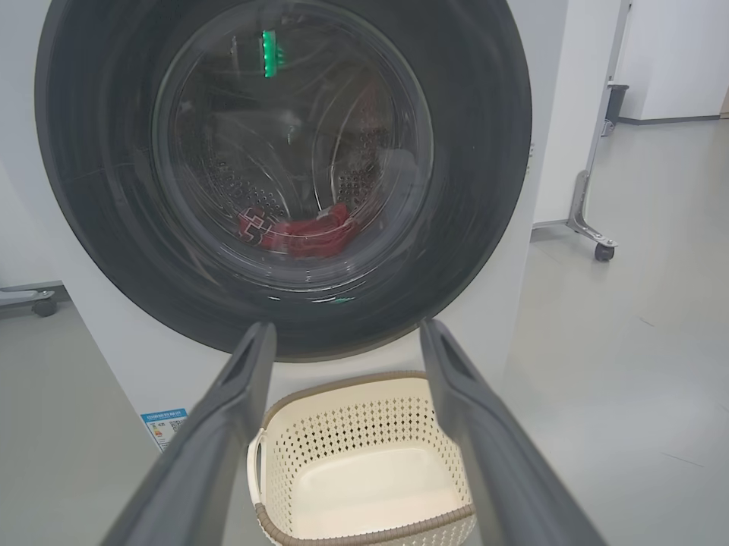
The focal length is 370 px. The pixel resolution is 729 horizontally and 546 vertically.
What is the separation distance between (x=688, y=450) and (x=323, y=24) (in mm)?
922

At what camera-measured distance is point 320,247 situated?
0.510 m

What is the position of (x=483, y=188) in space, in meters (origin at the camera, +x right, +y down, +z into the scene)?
(0.128, -0.091, 0.412)

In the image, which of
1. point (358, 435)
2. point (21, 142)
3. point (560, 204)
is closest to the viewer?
point (21, 142)

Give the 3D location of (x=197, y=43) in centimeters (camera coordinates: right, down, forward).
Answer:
(-15.5, -21.5, 34.0)

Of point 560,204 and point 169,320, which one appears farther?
point 560,204

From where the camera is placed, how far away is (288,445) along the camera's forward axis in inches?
21.01

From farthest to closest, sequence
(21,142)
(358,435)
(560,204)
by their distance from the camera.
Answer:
(560,204)
(358,435)
(21,142)

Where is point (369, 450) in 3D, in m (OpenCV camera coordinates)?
(0.008, 0.285, 0.579)

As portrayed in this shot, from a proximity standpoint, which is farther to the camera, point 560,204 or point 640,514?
point 560,204

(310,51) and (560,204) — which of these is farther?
(560,204)

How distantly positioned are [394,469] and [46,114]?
23.88 inches

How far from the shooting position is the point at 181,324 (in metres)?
0.412

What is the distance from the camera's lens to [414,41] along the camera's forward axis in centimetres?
35.0

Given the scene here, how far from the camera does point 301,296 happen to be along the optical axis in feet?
1.520

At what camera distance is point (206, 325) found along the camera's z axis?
42.0cm

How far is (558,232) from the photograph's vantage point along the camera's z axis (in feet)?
4.055

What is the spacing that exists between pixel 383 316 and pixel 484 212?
0.166 m

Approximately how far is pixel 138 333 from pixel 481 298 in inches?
17.72

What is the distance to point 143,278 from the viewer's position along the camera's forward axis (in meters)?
0.388

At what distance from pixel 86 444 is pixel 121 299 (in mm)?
322

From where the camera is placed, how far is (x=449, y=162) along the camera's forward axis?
0.421 m

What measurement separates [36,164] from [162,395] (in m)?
0.325
